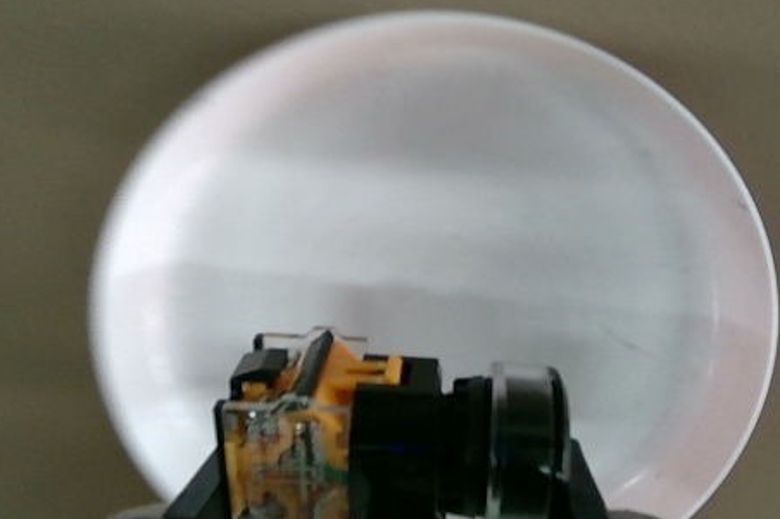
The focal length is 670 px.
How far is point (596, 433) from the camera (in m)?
0.210
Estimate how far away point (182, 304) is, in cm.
19.2
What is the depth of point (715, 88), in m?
0.179
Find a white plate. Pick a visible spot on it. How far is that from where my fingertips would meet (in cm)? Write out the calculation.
Where the fingertips would meet: at (405, 468), depth ~ 16.4 cm
White plate: at (466, 188), depth ~ 18.5 cm
Ahead = object depth - fingertip depth = 18.5 - 16.4 = 2.1 cm
Right of the fingertips ~ 1.6 cm
Down from the fingertips ~ -7.0 cm
Straight-line distance = sqrt(ahead**2 + right**2 + down**2) = sqrt(2.1**2 + 1.6**2 + (-7.0)**2) = 7.5 cm
